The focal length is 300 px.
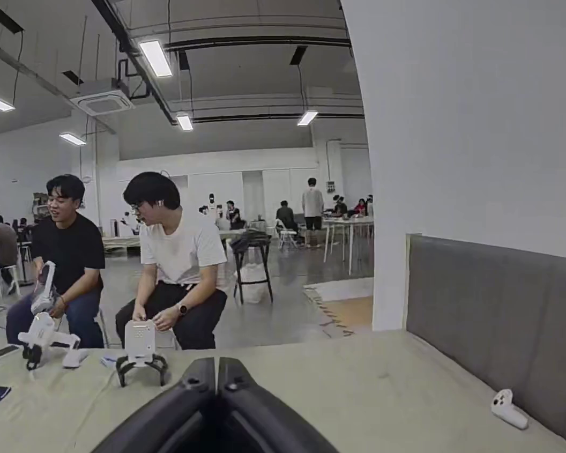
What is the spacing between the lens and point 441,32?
2.827 feet

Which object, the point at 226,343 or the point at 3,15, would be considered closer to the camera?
the point at 226,343

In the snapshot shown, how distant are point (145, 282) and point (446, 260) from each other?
1.322 meters

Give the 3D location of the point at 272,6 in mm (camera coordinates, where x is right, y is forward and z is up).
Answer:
(19, 5377, 4601)

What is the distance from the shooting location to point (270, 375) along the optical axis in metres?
0.863

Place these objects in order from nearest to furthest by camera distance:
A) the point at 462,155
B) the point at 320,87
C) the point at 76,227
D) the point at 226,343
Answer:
1. the point at 462,155
2. the point at 76,227
3. the point at 226,343
4. the point at 320,87

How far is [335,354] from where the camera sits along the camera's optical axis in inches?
39.48

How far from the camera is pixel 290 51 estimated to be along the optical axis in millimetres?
7553

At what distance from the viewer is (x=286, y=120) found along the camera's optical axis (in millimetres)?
8945

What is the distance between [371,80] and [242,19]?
565.2cm

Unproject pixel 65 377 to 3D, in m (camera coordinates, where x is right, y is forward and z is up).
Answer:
(-0.674, 0.717, -0.494)

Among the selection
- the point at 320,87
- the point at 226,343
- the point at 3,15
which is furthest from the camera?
the point at 320,87

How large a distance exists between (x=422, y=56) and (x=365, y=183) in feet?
27.850

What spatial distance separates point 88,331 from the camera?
1247mm

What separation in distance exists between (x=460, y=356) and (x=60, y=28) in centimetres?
766.1

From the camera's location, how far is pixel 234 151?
852.1 centimetres

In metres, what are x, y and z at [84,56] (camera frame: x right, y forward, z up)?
(-4.578, 5.558, 4.299)

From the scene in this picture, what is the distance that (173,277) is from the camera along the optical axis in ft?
4.712

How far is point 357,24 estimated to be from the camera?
4.782ft

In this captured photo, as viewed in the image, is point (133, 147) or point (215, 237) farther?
point (133, 147)

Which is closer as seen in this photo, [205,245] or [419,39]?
[419,39]

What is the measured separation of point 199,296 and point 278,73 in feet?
28.671

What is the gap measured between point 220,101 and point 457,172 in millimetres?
8858
